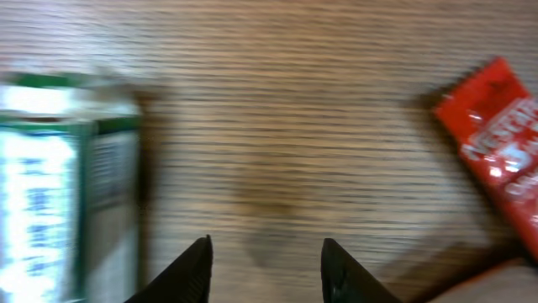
The range from the camera to the red packet is 8.9 centimeters.
For alignment with the red packet, the direction of travel is right.
The gripper, to aim squarely at the red packet, must move in the image up.
